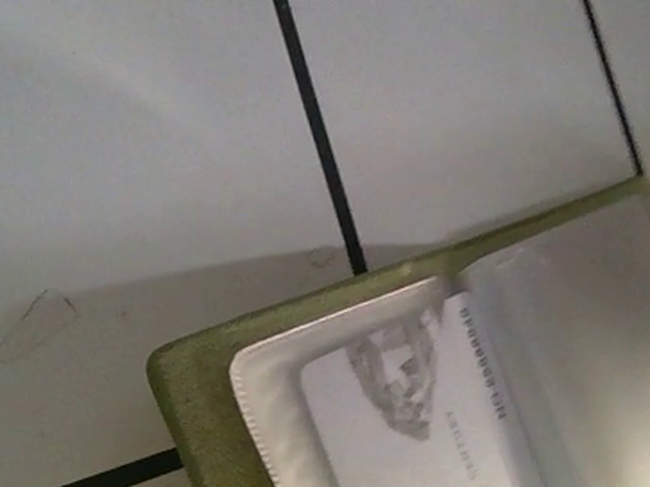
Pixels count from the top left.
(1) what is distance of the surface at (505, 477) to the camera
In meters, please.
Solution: 0.146 meters
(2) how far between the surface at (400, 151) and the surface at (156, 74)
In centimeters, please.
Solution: 5.6 centimeters
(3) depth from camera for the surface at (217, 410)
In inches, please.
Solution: 5.1 inches
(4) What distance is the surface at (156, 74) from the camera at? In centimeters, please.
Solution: 14.5 centimeters
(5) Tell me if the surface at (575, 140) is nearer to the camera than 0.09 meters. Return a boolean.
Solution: false
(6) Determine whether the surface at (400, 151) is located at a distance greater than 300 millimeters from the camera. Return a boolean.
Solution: false
